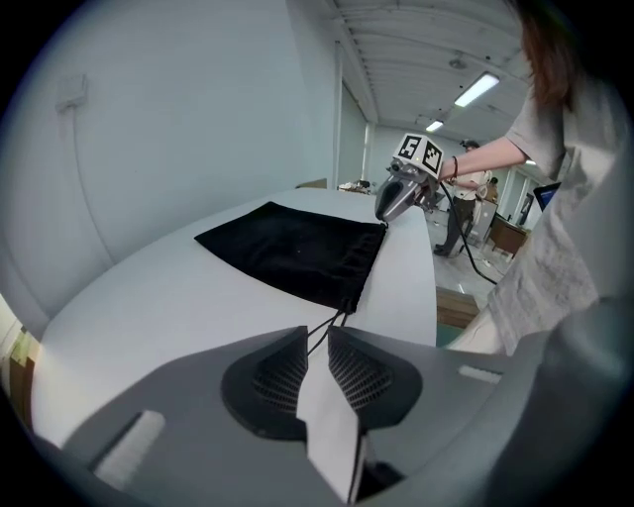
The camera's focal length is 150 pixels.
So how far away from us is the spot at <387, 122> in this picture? Roughly 141.4 inches.
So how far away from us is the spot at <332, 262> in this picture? Roughly 8.6 inches.
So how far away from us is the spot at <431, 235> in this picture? Roughly 102.5 inches.
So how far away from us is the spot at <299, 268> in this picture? Roughly 8.0 inches.
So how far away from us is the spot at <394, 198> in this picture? Roughly 11.2 inches.
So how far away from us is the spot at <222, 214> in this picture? Roughly 16.6 inches.
